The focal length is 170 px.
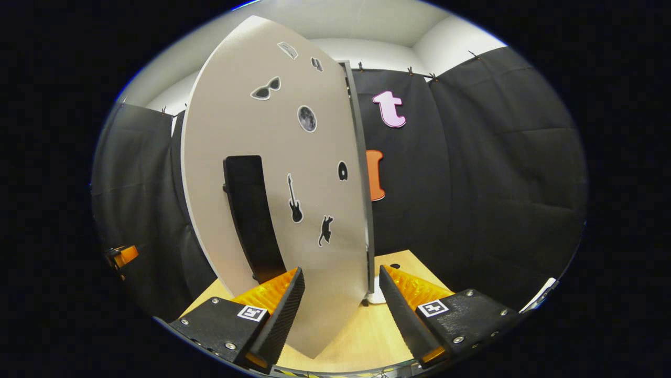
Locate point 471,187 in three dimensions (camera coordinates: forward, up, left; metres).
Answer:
(0.800, 0.035, -0.842)

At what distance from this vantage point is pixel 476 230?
0.759 metres

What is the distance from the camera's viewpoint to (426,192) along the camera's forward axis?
0.976 meters

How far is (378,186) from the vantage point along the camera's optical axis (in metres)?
0.978

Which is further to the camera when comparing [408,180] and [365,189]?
[408,180]

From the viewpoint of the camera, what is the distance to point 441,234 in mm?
996

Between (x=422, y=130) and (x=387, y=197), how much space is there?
0.561 metres

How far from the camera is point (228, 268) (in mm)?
115

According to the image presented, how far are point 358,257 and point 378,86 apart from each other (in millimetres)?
1141

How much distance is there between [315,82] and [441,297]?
0.383 meters

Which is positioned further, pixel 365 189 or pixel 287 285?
pixel 365 189

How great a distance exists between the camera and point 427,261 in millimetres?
1024

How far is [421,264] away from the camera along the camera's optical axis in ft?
2.520

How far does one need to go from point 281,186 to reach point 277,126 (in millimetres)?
84

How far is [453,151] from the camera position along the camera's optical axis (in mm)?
907

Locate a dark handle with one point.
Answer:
(251, 215)

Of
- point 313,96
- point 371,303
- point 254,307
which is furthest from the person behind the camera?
point 371,303

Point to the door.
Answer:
(293, 210)

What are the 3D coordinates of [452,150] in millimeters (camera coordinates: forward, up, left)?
(920, 328, -790)
